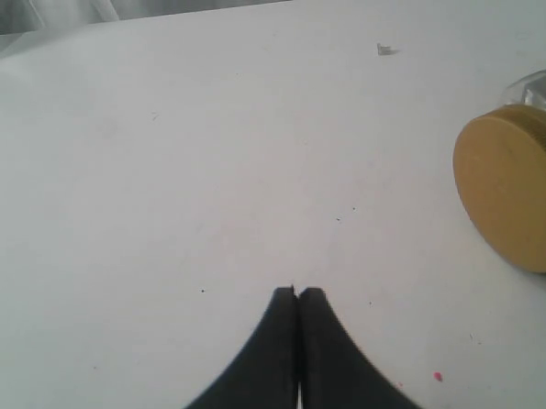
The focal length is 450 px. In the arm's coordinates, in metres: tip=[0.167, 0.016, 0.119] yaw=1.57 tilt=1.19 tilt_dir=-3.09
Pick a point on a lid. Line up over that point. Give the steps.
Lid: at (518, 160)
Spot straight below the gripper: below the picture
Offset right in the picture ≈ 0.105 m
Offset up in the picture ≈ 0.113 m
Picture right, in the arm's axes = (cos(yaw), sin(yaw)) = (cos(1.57), sin(1.57)) = (0.001, 1.000)
Picture up, in the arm's axes = (-sin(yaw), cos(yaw)) = (-1.000, 0.001)
Move = offset right × picture right + offset up × picture up = 0.105 × (0.001, 1.000) + 0.113 × (-1.000, 0.001) = (-0.113, 0.105) m
Target = tip + move = (0.167, 0.016) + (-0.113, 0.105) = (0.054, 0.121) m
Distance to move = √((-0.113)² + 0.105²) = 0.154 m
Lined up before the move (within 0.02 m)? 0.154 ≥ 0.02, so no
